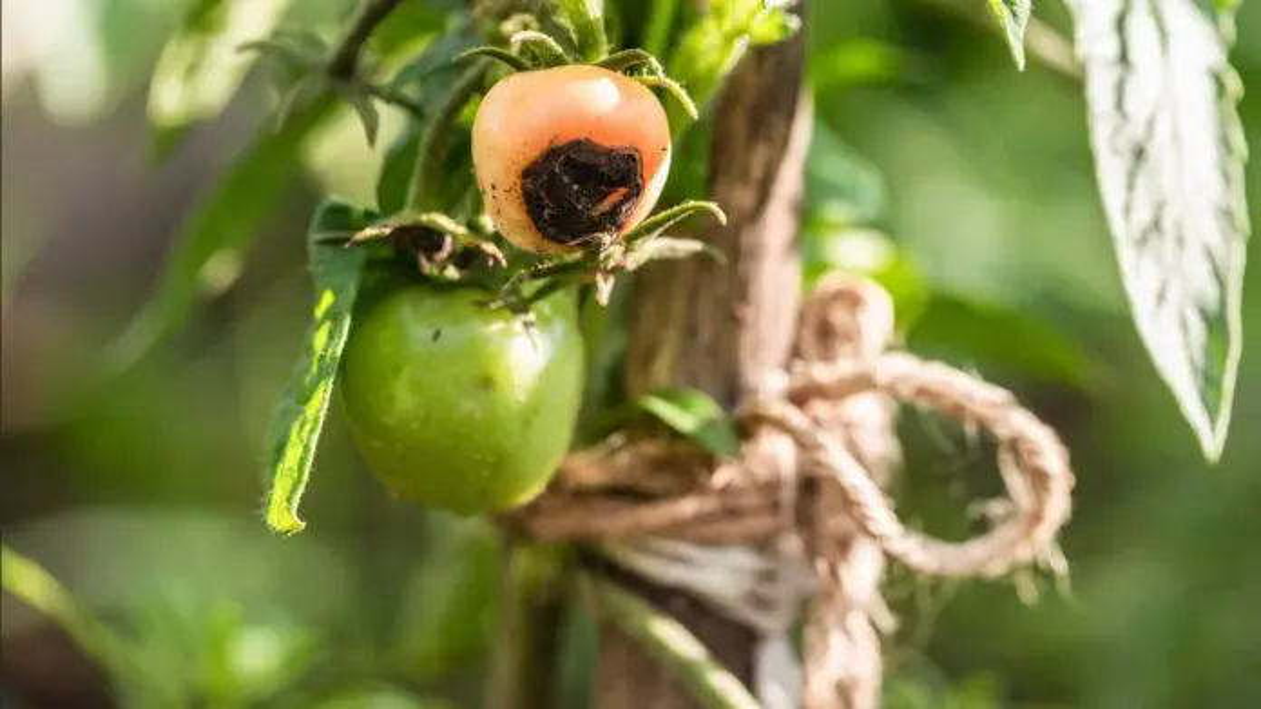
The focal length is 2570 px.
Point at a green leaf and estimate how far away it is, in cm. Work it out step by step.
Location: (314, 365)
Opposite edges: (281, 532), (346, 205)
Size in pixels = sqrt((346 - 281)^2 + (532 - 205)^2) = 333 px
True size: about 6.6 cm
Distance = focal length * true size / size in pixels = 2570 * 6.6 / 333 = 50.9 cm
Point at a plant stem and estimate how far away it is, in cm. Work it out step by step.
Location: (441, 138)
Opposite edges: (412, 211), (479, 60)
Size in pixels = sqrt((479 - 412)^2 + (211 - 60)^2) = 165 px
True size: about 3.4 cm
Distance = focal length * true size / size in pixels = 2570 * 3.4 / 165 = 53.0 cm
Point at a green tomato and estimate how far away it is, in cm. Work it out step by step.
Location: (462, 396)
Opposite edges: (341, 374), (577, 416)
Size in pixels = sqrt((577 - 341)^2 + (416 - 374)^2) = 240 px
True size: about 5.1 cm
Distance = focal length * true size / size in pixels = 2570 * 5.1 / 240 = 54.6 cm
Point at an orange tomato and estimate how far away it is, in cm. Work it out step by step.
Location: (569, 156)
Opposite edges: (477, 182), (669, 127)
Size in pixels = sqrt((669 - 477)^2 + (182 - 127)^2) = 200 px
True size: about 3.7 cm
Distance = focal length * true size / size in pixels = 2570 * 3.7 / 200 = 47.5 cm
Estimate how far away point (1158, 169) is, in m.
0.55
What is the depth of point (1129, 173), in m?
0.54
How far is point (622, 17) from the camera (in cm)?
57.6
